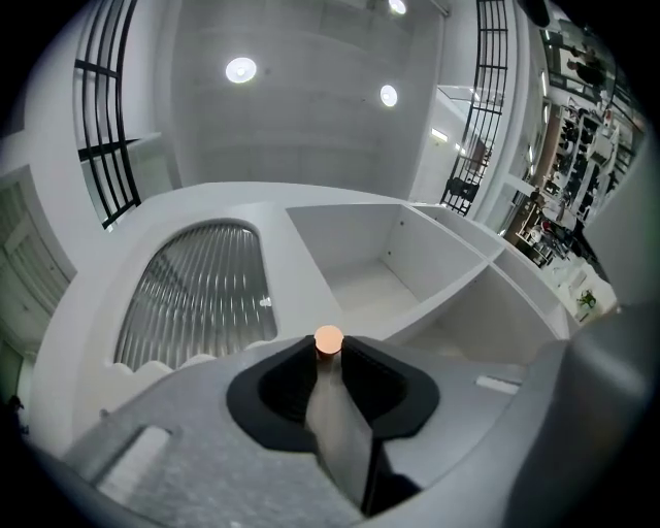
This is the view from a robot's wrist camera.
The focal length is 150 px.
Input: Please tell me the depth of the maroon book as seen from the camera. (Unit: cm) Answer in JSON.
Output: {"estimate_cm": null}
Input: So how far away from us is the surface at 323,255 in this picture in cm? Answer in JSON.
Output: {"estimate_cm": 49}
Input: Distance from camera: which is greater, the surface at 464,180 or the small round pale wooden knob? Answer in JSON.
Output: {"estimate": "surface at 464,180"}
